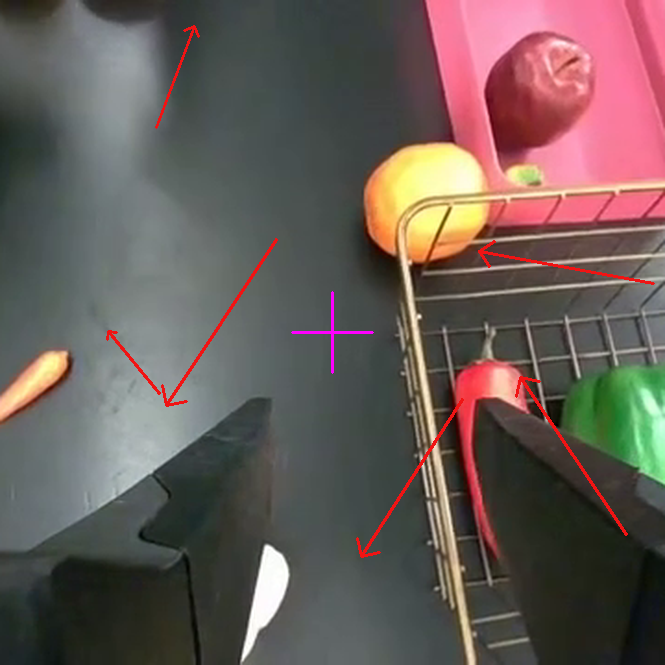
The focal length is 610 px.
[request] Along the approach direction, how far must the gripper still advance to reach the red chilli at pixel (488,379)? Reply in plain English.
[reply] Approx. 22.2 centimetres.
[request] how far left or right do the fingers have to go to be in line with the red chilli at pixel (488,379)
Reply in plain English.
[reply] For the red chilli at pixel (488,379): 8.0 centimetres to the right.
